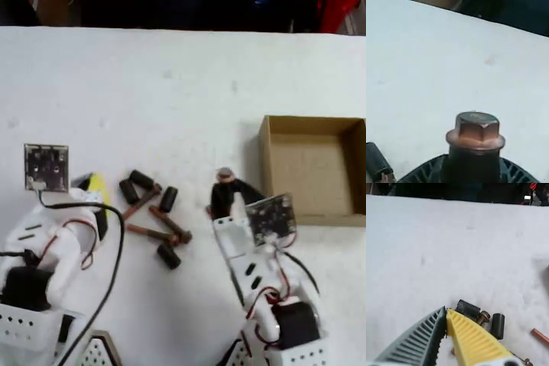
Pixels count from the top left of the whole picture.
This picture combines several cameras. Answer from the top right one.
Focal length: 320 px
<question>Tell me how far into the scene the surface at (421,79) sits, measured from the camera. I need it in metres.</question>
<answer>0.374</answer>
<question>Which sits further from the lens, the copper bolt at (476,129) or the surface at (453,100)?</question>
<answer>surface at (453,100)</answer>
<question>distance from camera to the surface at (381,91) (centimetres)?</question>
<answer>35.8</answer>
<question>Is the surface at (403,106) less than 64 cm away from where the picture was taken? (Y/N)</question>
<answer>Y.</answer>
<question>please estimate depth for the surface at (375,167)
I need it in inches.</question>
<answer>10.4</answer>
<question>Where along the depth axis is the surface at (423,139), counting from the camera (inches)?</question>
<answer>12.0</answer>
